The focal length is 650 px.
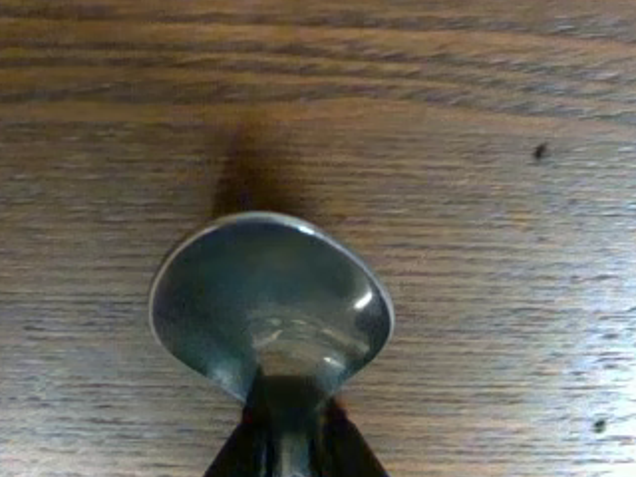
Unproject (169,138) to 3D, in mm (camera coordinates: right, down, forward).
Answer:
(-18, -12, 76)

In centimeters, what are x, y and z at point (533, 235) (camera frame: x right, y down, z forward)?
(2.7, 0.0, 8.3)

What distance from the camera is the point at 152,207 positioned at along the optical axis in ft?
0.262

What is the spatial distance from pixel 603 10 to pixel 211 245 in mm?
52

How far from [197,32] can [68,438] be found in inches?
2.47

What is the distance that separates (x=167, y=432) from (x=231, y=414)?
10mm

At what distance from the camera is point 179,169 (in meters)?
0.078

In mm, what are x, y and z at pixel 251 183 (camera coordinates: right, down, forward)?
(-8, -7, 79)

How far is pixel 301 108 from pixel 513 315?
4.0 cm

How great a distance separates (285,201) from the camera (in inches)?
3.15

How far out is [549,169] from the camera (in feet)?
0.258

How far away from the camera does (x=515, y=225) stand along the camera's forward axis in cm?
8.2

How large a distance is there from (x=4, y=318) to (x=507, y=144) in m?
0.069

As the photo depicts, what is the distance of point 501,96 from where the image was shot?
7.5 centimetres

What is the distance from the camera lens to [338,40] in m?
0.072

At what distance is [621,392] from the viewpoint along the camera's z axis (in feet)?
0.307

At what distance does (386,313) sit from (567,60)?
3.7 cm

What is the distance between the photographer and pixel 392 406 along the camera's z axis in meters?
0.094
